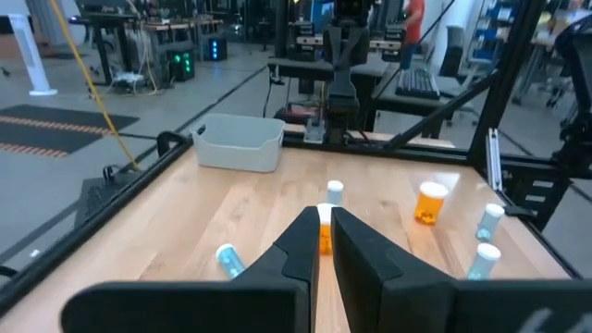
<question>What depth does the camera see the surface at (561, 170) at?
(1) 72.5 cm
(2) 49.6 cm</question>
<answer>1</answer>
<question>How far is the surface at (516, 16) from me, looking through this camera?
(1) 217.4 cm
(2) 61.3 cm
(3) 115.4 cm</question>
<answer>2</answer>
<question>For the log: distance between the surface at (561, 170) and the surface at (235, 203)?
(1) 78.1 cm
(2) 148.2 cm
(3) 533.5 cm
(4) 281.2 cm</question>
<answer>1</answer>
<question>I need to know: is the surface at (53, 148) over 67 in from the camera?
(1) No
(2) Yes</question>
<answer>2</answer>
